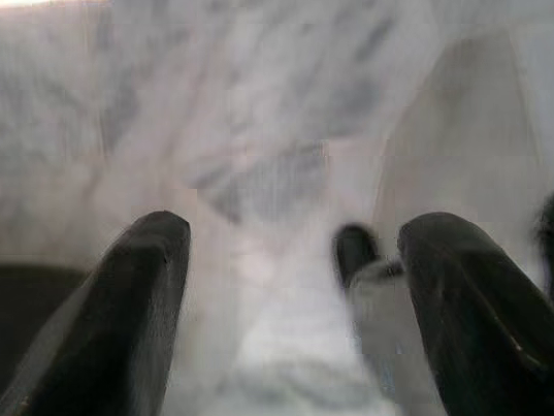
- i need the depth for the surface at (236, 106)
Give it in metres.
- Approximately 0.644 metres.
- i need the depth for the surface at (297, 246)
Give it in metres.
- Approximately 0.645 metres.
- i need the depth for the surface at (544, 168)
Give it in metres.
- Approximately 0.599 metres.
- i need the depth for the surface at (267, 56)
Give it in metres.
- Approximately 0.635 metres.
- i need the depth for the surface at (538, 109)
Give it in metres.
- Approximately 0.596 metres.
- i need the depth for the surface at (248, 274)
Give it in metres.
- Approximately 0.656 metres.
